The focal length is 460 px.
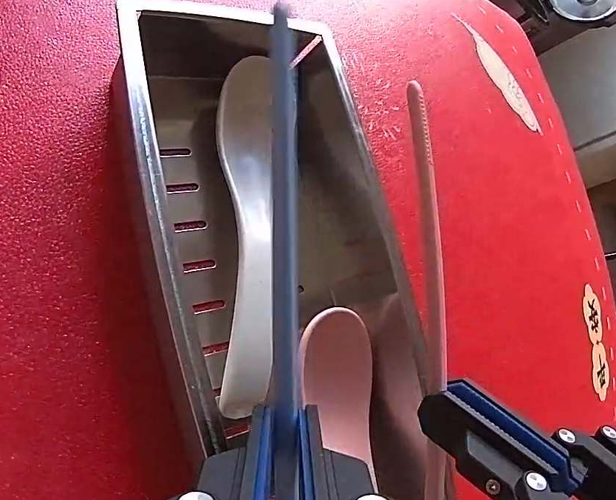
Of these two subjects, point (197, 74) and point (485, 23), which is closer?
point (197, 74)

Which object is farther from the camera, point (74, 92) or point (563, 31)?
point (563, 31)

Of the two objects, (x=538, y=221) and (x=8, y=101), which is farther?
(x=538, y=221)

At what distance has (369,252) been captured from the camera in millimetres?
181

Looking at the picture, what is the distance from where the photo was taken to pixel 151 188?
0.410 feet

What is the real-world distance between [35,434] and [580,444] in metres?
0.184

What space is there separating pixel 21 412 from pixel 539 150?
0.448m

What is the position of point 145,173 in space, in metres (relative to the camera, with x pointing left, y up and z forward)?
(0.047, 0.023, 0.125)

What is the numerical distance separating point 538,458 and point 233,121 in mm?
166

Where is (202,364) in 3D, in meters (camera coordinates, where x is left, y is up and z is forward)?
(0.029, -0.031, 0.118)

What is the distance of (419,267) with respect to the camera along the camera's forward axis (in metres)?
0.242

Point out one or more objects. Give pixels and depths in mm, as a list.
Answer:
- long perforated stainless-steel utensil tray (170, 224): 125 mm
- slim dark-blue plastic chopstick (286, 253): 120 mm
- pink plastic soup spoon (336, 379): 173 mm

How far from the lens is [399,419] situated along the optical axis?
0.577 feet

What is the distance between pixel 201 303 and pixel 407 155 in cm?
15.9

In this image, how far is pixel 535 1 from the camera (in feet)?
3.419

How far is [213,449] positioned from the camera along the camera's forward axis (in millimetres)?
114

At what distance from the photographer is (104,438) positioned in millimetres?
132

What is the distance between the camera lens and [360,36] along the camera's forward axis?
275mm
